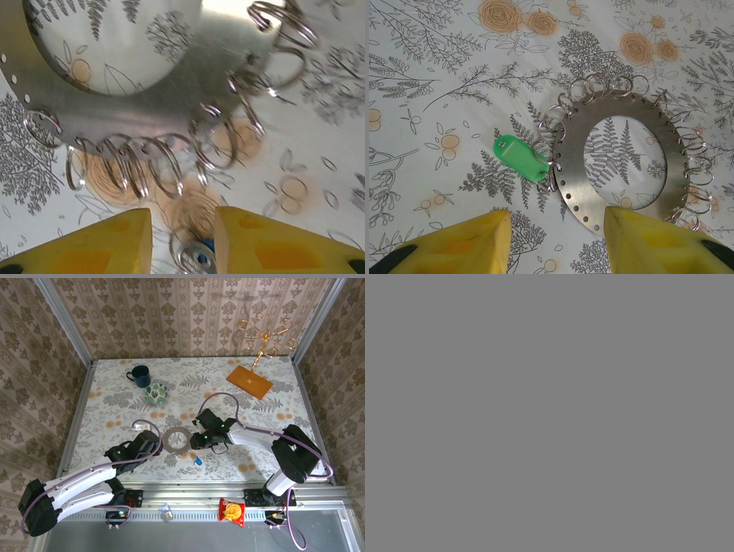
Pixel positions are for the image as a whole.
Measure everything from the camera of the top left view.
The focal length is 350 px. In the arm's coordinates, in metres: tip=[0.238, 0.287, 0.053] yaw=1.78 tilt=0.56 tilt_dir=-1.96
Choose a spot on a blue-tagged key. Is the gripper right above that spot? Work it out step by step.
Blue-tagged key: pixel (199, 271)
Going straight down, the gripper lands at: (233, 174)
Error right in the picture ≈ -0.014 m
Error up in the picture ≈ -0.043 m
Picture right, in the arm's axes = (cos(yaw), sin(yaw)) = (cos(1.78), sin(1.78)) = (-0.208, 0.978)
Picture up, in the arm's axes = (-sin(yaw), cos(yaw)) = (-0.978, -0.208)
Move = error right × picture right + error up × picture up = -0.014 × (-0.208, 0.978) + (-0.043) × (-0.978, -0.208) = (0.045, -0.005) m
Target = tip + move = (0.238, 0.287) + (0.045, -0.005) = (0.283, 0.282) m
Distance to move = √(0.045² + (-0.005)²) = 0.045 m
Lined up (within 0.02 m)? 0.045 ≥ 0.02, so no
